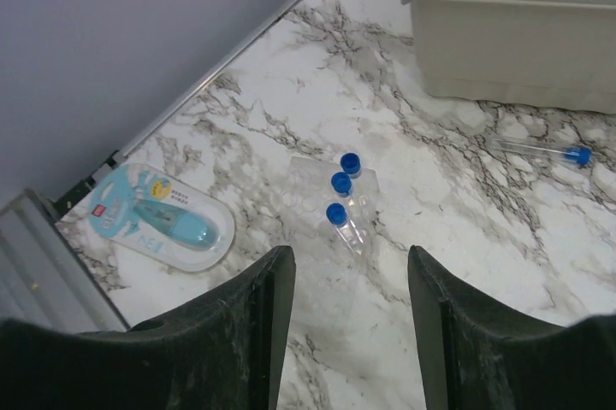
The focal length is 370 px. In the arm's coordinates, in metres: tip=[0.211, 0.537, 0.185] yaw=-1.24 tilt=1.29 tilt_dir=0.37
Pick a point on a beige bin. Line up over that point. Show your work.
Beige bin: at (607, 55)
Going straight down, the gripper lands at: (390, 312)
Offset right in the image ≈ 0.164 m
Offset up in the image ≈ 0.152 m
Image right, in the arm's axes = (cos(yaw), sin(yaw)) = (cos(-1.24), sin(-1.24)) = (0.325, -0.946)
Image up, in the arm's axes = (-sin(yaw), cos(yaw)) = (0.946, 0.325)
Move = offset right × image right + offset up × image up = 0.164 × (0.325, -0.946) + 0.152 × (0.946, 0.325) = (0.197, -0.106) m
Target = tip + move = (0.211, 0.537) + (0.197, -0.106) = (0.408, 0.431) m
Distance to move = √(0.197² + (-0.106)²) = 0.224 m
Lined up to begin with (within 0.02 m)? 0.224 ≥ 0.02, so no
